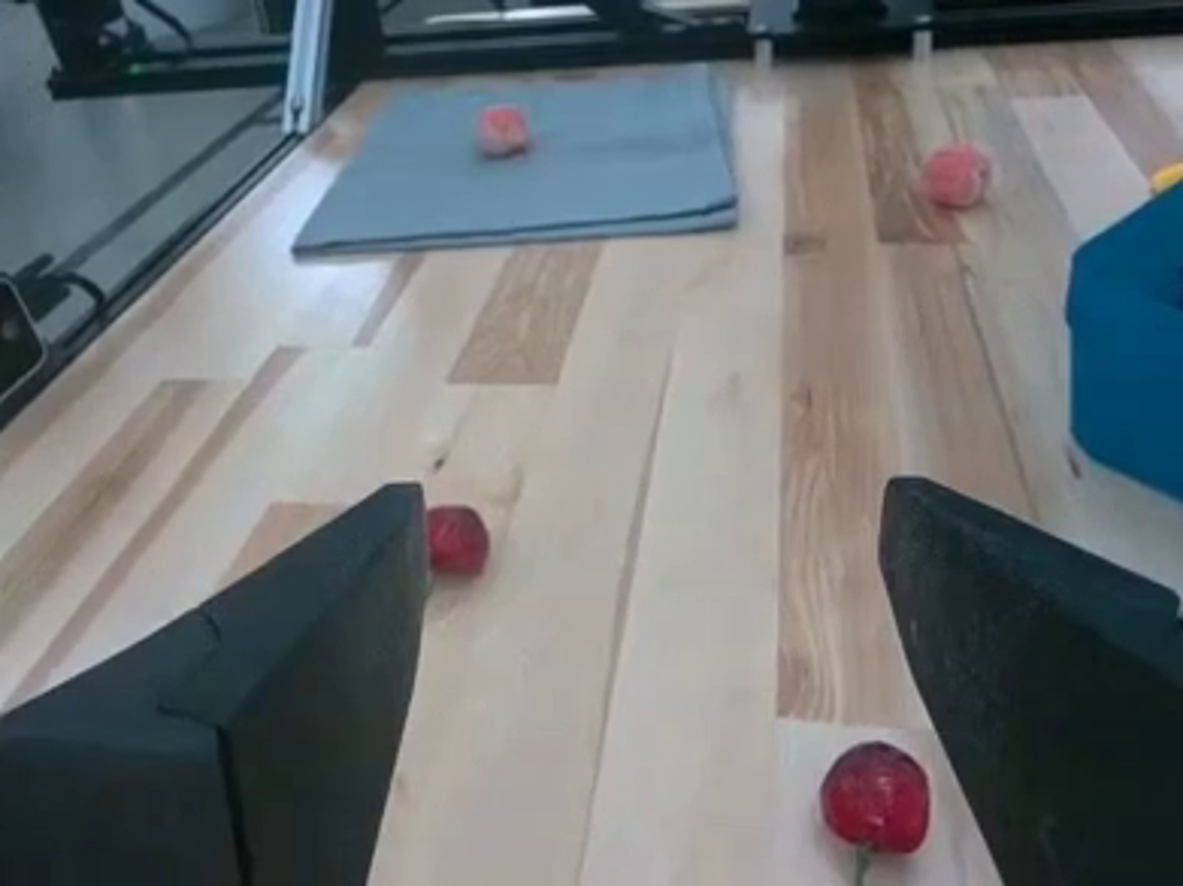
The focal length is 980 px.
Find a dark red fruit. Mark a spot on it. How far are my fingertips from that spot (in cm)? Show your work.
Where the fingertips would meet: pixel (658, 513), depth ≈ 10.9 cm
Dark red fruit: pixel (872, 784), depth ≈ 21.5 cm
Forward = object depth - fingertip depth = 21.5 - 10.9 = 10.6 cm
Right of the fingertips ≈ 5.8 cm
Down from the fingertips ≈ 7.8 cm
Total distance = √(forward² + right² + down²) = √(10.6² + 5.8² + 7.8²) = 14.4 cm
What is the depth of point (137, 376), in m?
0.428
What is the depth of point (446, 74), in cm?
74.8
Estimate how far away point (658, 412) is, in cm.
36.5
